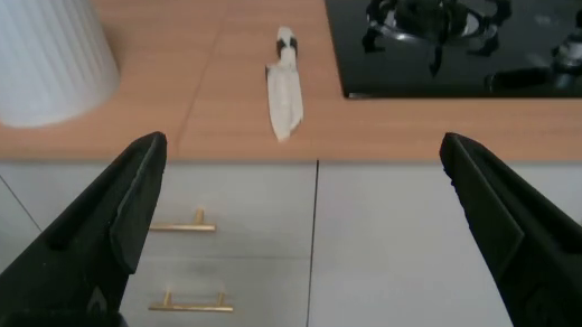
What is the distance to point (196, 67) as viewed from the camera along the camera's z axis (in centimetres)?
49.2

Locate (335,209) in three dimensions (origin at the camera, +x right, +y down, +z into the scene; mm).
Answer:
(60, 64, 513)

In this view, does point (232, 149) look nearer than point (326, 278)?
Yes

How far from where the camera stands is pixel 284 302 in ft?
2.490

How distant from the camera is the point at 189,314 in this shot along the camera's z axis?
0.784 metres

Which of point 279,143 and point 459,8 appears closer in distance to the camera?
point 279,143

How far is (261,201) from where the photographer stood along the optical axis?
1.610 feet

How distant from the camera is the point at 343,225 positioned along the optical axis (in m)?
0.549

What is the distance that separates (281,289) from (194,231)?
0.265 m

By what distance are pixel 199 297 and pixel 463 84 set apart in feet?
1.974

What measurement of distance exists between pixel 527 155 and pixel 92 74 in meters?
0.505

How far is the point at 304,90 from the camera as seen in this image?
1.483 feet

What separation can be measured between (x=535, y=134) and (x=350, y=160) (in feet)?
0.672

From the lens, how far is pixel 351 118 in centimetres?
41.3

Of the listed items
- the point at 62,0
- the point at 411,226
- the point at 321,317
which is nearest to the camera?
the point at 62,0

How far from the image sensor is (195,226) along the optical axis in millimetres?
512

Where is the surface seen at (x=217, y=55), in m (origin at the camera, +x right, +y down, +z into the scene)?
(-0.106, -0.156, 0.518)

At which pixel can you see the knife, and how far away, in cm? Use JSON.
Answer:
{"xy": [283, 90], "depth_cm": 42.9}
